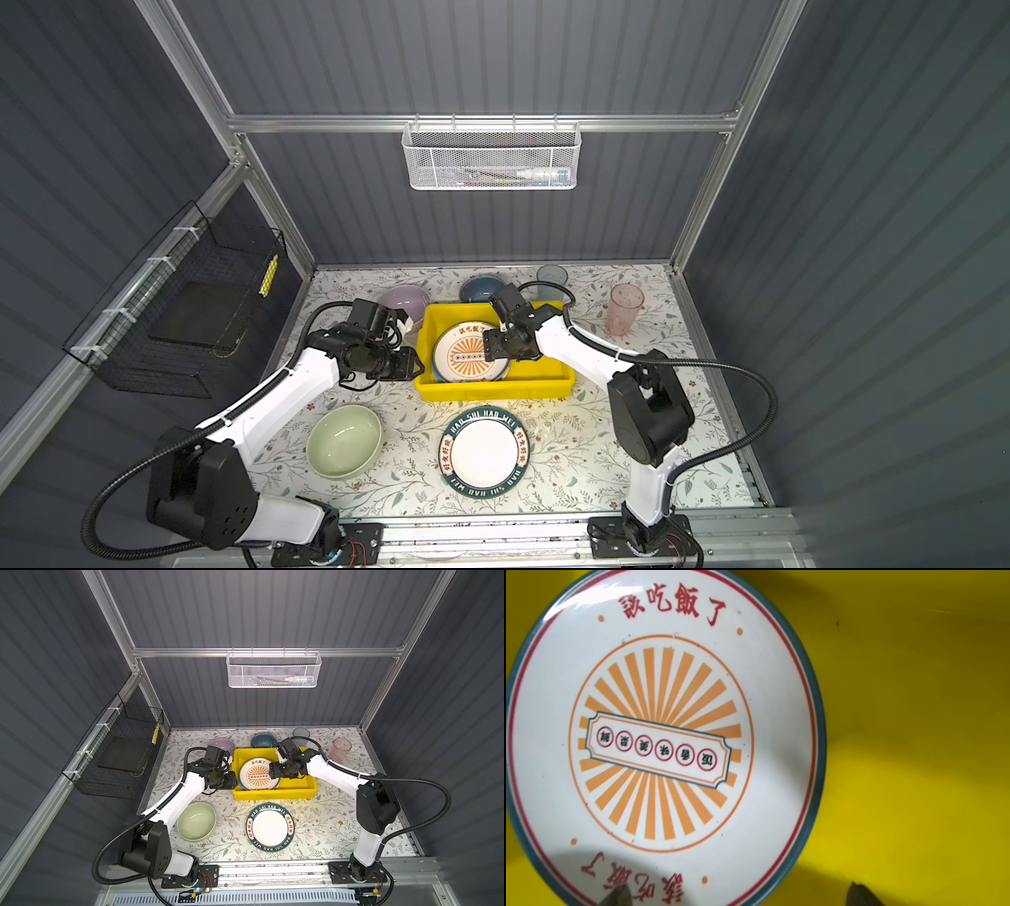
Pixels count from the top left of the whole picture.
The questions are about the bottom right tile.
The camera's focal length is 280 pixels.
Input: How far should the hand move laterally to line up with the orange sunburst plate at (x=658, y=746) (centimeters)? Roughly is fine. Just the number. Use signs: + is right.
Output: -5
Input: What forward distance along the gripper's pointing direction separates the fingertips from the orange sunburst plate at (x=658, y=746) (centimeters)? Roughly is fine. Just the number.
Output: 9
